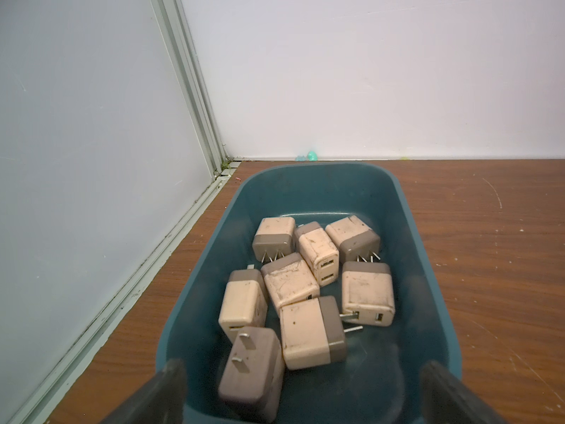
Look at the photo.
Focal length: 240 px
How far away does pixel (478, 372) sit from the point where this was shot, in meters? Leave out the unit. 0.151
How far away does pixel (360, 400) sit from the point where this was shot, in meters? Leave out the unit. 0.148
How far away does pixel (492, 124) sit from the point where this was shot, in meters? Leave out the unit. 0.383
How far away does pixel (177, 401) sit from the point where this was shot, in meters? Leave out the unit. 0.089
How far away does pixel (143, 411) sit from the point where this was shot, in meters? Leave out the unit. 0.070
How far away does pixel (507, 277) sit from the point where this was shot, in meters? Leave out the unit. 0.201
